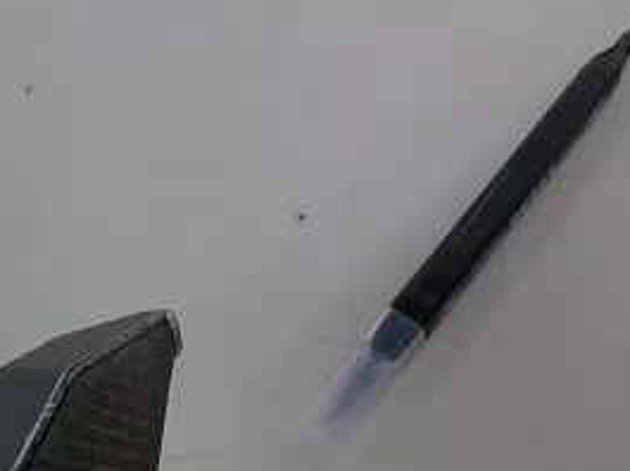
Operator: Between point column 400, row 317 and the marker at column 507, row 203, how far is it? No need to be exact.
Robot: Roughly 4 cm.
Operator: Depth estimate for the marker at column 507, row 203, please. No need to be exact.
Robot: Roughly 21 cm.
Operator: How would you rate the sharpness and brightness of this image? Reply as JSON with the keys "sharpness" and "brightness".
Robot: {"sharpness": "soft, slightly blurry", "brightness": "somewhat dim"}
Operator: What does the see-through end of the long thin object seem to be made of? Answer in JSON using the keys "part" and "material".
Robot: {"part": "see-through end", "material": "plastic"}
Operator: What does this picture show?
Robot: A dark pen-like object with a translucent, bluish end lies diagonally on a plain pale grey surface, with a dark gripper finger at the lower left.
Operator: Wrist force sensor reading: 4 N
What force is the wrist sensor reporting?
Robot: 4 N
